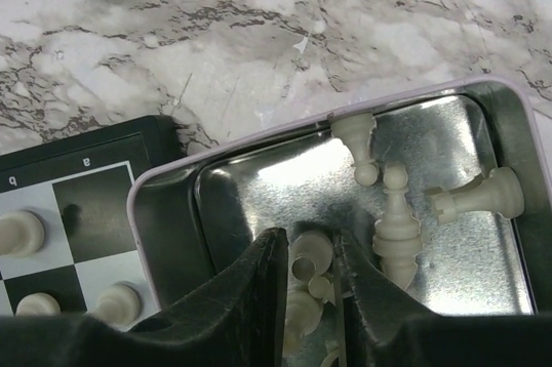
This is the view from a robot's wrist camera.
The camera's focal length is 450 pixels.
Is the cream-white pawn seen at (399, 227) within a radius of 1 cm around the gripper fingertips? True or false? False.
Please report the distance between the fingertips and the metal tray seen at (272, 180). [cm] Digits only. 3.2
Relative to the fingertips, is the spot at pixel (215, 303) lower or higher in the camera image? Lower.
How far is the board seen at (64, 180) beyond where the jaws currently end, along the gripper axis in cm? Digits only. 2.5
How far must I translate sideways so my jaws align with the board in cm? 9.2 to the left
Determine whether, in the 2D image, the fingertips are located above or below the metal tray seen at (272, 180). Below.
